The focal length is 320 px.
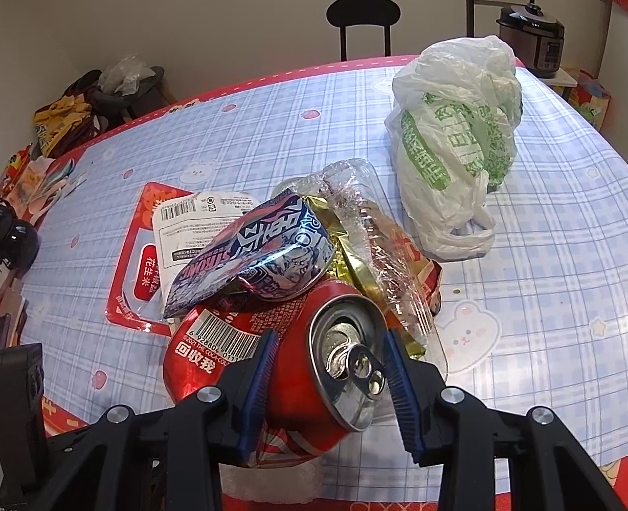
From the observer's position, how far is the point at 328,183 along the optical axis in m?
0.222

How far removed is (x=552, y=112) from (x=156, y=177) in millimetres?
622

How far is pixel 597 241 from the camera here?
0.728ft

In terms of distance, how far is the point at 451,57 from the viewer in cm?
23.0

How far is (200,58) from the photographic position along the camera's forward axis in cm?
111.7

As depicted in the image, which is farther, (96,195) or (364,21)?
(364,21)

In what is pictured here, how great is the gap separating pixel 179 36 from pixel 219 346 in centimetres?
140.8

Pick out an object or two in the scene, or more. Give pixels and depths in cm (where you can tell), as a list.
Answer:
- blue snack wrapper (253, 262): 15.5 cm
- rice cooker (532, 37): 70.2 cm
- red-edged clear packet (151, 247)
- white plastic bag (458, 145): 23.6 cm
- dented red cola can (289, 365): 10.0 cm
- blue checked tablecloth (586, 247): 22.6 cm

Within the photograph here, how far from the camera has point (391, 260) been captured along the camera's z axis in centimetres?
19.5

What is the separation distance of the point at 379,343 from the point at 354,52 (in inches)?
54.82

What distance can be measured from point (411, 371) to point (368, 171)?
17.0 cm

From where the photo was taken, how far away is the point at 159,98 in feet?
3.778

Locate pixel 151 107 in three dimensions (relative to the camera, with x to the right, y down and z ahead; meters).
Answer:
(-0.738, -0.661, 1.169)

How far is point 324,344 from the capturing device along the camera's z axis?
0.104m

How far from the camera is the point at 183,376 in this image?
12.9 centimetres

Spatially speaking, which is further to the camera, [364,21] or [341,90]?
[364,21]

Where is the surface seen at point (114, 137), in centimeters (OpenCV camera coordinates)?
(-50.3, -29.3, 63.4)
